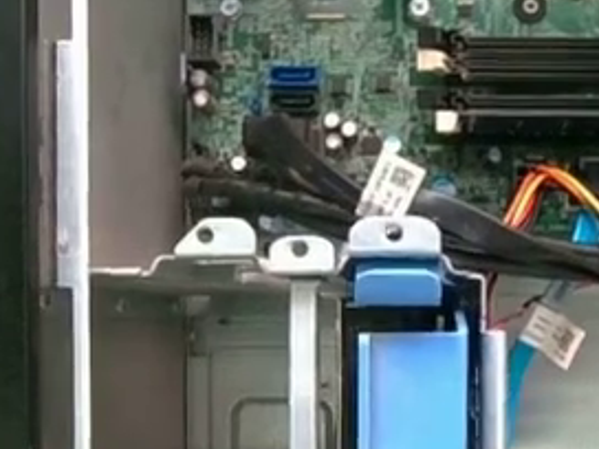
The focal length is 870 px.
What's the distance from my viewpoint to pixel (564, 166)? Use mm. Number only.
297
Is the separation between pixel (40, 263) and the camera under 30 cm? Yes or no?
Yes.
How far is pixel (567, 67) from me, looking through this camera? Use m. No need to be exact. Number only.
0.30
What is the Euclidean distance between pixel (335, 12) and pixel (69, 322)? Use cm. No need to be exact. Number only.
19
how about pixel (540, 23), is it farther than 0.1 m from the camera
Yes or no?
Yes.
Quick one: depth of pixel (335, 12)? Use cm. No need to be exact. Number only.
32
